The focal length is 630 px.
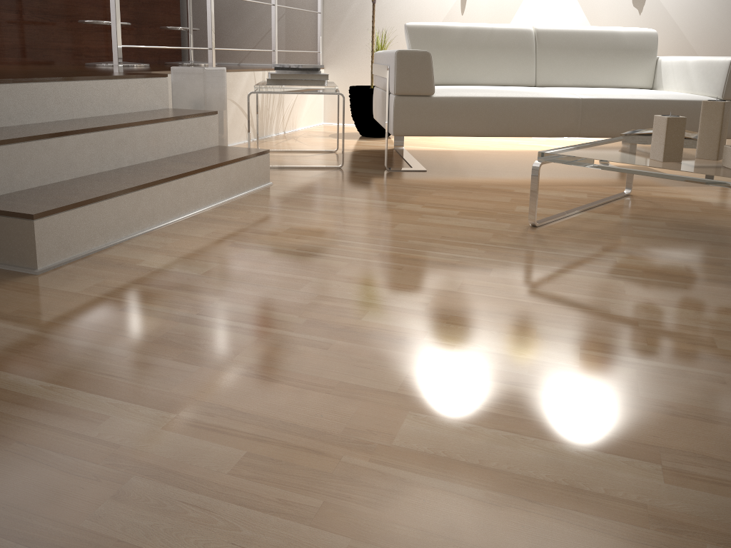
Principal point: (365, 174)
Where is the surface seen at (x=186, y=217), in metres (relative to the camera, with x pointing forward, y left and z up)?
(2.10, 0.60, -0.15)

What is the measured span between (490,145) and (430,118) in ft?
4.04

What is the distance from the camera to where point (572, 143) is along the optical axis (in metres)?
4.19

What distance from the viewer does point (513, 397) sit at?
103cm

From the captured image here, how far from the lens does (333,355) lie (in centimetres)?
116

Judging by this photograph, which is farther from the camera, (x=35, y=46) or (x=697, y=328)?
(x=35, y=46)

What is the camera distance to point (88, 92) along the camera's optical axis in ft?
7.63

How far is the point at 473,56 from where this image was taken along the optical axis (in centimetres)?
345

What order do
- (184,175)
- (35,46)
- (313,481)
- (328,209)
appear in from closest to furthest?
(313,481) < (184,175) < (328,209) < (35,46)

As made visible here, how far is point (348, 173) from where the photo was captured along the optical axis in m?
2.96

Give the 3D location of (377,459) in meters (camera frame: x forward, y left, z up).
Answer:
(0.86, -0.02, -0.39)

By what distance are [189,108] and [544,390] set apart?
2314 millimetres

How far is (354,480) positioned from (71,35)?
4084mm

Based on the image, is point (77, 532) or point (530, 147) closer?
point (77, 532)

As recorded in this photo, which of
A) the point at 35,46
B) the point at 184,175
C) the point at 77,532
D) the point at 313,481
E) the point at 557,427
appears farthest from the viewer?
the point at 35,46

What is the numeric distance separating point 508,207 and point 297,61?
3.08 metres

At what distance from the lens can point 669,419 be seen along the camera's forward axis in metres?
0.97

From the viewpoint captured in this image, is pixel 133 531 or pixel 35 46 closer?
pixel 133 531

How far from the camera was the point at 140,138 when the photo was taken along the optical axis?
224 centimetres

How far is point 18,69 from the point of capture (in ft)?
9.53

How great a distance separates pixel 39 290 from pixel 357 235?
0.88m

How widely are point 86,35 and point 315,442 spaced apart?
408 centimetres

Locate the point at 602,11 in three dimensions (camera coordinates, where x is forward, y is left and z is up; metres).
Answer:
(4.21, -1.59, 1.10)
